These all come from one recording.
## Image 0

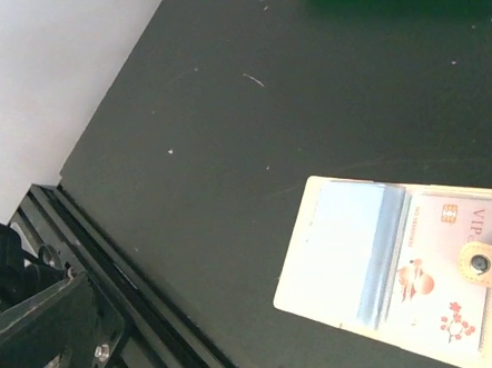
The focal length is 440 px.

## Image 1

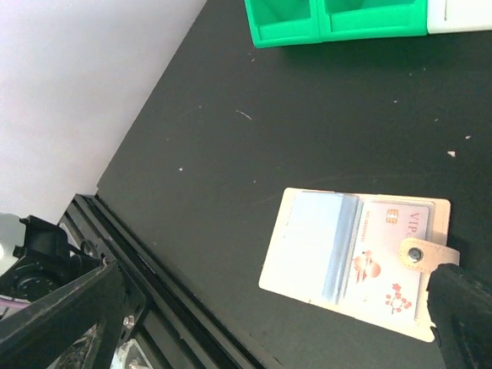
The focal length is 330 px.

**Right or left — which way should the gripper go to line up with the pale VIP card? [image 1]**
right

